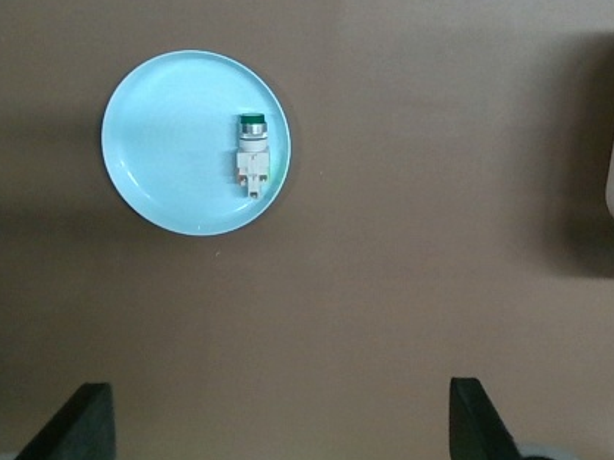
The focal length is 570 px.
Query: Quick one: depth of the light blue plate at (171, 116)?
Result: ~565mm
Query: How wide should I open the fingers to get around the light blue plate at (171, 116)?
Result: ~186mm
